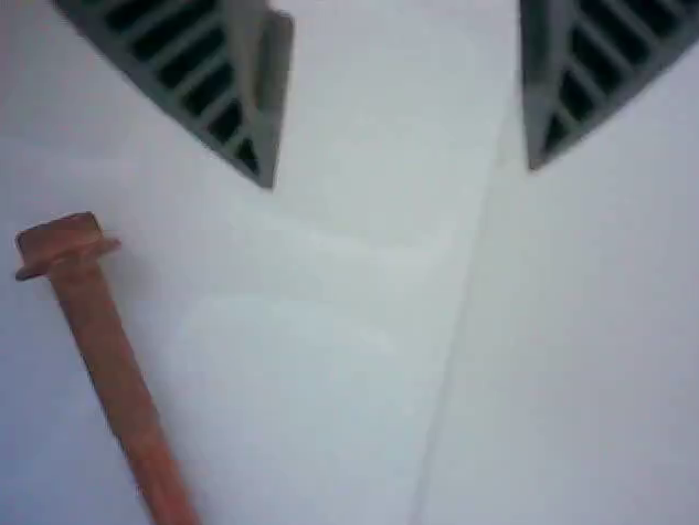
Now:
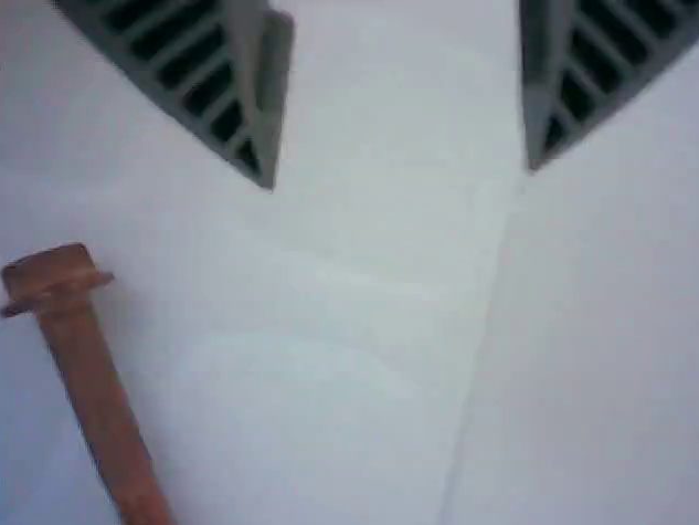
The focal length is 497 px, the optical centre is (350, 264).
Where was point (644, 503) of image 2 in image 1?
[639, 509]
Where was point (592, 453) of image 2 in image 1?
[589, 460]
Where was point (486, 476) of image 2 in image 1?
[487, 482]
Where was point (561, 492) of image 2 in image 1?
[559, 498]
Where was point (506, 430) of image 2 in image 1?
[506, 437]
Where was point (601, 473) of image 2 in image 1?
[597, 480]
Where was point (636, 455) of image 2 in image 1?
[631, 463]
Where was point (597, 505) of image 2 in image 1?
[594, 511]
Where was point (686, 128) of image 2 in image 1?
[674, 152]
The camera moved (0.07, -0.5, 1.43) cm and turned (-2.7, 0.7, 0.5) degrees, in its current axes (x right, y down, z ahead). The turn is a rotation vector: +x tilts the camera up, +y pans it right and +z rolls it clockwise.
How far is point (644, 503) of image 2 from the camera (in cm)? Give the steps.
In image 1: (639, 509)
Lens distortion: small
With the camera's turn undone = (639, 509) rotated by (2.7, -0.7, -0.5) degrees = (627, 477)
Shift in y = 477 - 503 = -26 px
Pixels from centre = 477 - 264 = 213 px
Depth = (focal length * move down - pixels from centre * move ahead) / shift = (497 * (-0.5) - 213 * 1.43) / (-26) = (-248.5 - 304.59) / (-26) = -553.09 / (-26) = 21.3 cm
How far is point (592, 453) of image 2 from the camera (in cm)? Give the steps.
In image 1: (589, 460)
Lens distortion: small
With the camera's turn undone = (589, 460) rotated by (2.7, -0.7, -0.5) degrees = (579, 430)
Shift in y = 430 - 453 = -23 px
Pixels from centre = 430 - 264 = 166 px
Depth = (focal length * move down - pixels from centre * move ahead) / shift = (497 * (-0.5) - 166 * 1.43) / (-23) = (-248.5 - 237.38) / (-23) = -485.88 / (-23) = 21.1 cm
